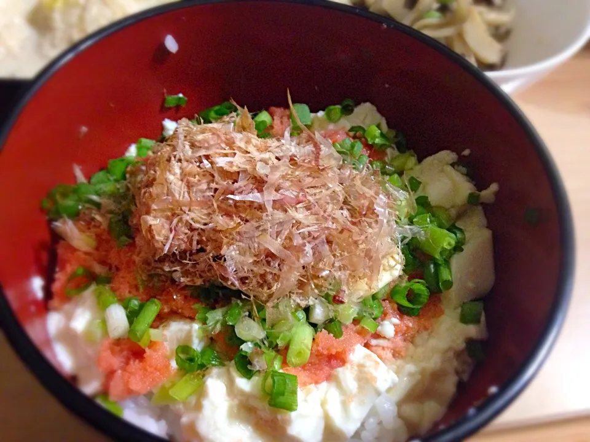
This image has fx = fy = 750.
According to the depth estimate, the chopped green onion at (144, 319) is 17 cm from the camera.
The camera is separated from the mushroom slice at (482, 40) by 24 cm.
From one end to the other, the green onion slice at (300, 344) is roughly 1 cm.
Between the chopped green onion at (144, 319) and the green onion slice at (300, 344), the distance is 4 cm.
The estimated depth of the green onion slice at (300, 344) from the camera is 17 cm.
